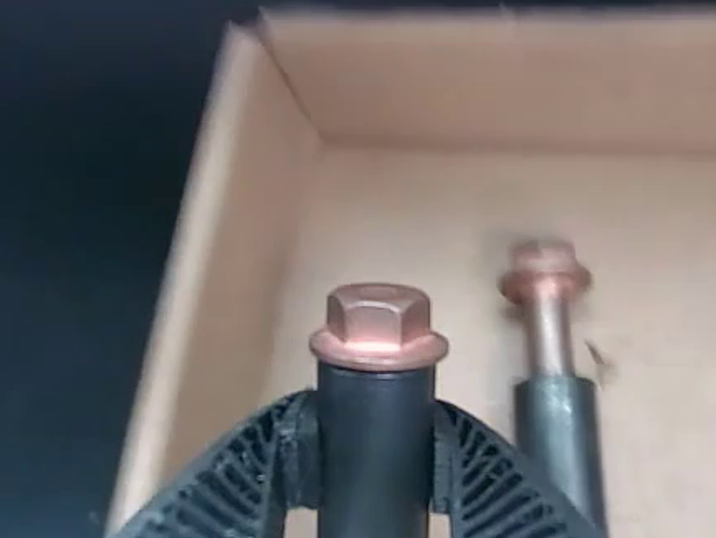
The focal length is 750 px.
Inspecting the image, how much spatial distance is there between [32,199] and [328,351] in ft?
0.57

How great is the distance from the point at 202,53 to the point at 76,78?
0.152ft

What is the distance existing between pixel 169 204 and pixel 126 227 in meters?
0.01

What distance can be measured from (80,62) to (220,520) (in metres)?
0.22

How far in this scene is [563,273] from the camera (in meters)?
0.18

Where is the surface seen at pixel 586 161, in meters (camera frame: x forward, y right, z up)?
(0.203, 0.062, 0.029)

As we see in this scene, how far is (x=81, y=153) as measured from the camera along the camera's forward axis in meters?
0.25

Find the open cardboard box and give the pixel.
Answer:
(219, 245)

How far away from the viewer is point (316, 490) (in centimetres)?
12.0

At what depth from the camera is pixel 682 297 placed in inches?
7.07

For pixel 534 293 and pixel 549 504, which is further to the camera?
pixel 534 293

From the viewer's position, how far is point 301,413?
0.12m

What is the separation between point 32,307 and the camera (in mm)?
232

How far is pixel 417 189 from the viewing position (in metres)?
0.21

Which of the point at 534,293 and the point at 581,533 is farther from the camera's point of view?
the point at 534,293

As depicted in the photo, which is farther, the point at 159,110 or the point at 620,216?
the point at 159,110

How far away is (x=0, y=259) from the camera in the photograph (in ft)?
0.80

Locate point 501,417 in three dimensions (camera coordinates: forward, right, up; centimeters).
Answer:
(17.9, 3.5, -3.6)
